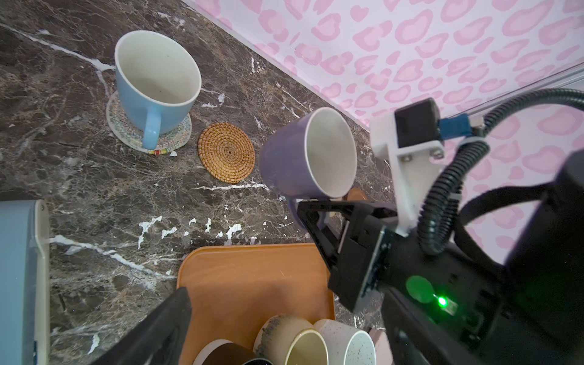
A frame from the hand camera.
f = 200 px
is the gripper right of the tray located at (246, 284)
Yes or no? Yes
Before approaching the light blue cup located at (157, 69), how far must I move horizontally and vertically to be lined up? Adjust 16.0 centimeters left and 9.2 centimeters up.
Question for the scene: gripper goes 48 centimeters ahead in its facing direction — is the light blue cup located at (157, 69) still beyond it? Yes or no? No
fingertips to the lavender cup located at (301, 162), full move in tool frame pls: 1.8 centimeters right, 1.7 centimeters up and 11.7 centimeters forward in the gripper frame.
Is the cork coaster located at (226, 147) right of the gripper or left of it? Going by the photo, left.
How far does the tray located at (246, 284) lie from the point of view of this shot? I'd estimate 33.6 centimeters.
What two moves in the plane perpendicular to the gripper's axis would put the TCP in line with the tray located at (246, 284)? The in-plane displacement from the gripper axis to the tray located at (246, 284) amounts to 5.9 centimeters left and 20.3 centimeters down.
